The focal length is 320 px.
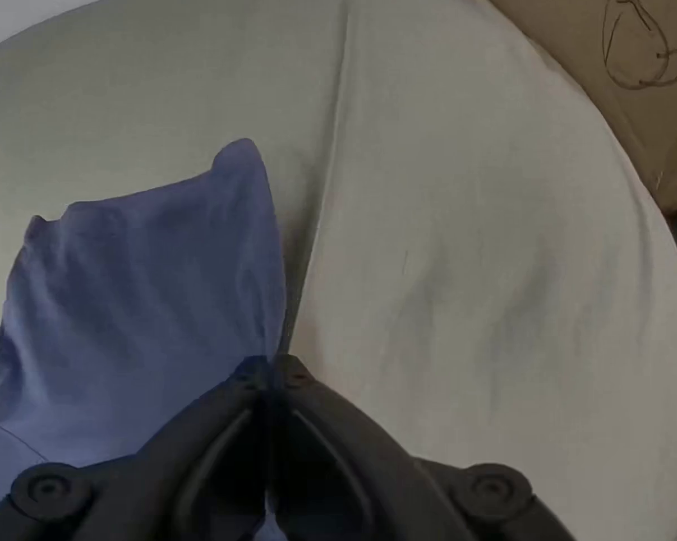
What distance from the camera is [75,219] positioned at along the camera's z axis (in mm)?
146

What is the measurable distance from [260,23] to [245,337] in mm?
330

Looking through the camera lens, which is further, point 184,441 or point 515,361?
point 515,361

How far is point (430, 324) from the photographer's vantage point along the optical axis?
0.16 meters

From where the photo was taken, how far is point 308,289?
0.15 meters

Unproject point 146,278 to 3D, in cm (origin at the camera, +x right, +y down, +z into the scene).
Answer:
(-9.8, 0.6, 14.4)

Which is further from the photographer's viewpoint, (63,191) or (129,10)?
(129,10)

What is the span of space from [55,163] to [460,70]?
0.37 m

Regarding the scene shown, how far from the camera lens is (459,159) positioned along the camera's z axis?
0.670ft

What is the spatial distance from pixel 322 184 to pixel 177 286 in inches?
3.93

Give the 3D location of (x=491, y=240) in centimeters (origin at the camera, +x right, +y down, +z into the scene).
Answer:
(9.3, -1.6, 18.1)

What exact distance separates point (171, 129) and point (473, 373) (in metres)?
0.24

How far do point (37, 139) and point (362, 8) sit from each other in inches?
15.67

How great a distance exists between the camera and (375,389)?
14.0cm

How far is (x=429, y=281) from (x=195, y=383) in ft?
0.41

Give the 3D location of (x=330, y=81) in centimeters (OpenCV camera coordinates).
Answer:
(-0.1, -15.2, 22.7)

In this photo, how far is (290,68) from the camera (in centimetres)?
23.2

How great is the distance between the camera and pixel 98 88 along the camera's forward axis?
0.21 metres

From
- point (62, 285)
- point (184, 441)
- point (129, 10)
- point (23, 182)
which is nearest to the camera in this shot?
point (184, 441)

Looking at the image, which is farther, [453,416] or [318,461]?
[453,416]

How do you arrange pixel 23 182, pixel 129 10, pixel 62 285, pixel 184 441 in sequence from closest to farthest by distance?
pixel 184 441
pixel 62 285
pixel 23 182
pixel 129 10

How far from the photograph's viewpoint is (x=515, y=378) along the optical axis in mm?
149

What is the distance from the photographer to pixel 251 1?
30.2 cm
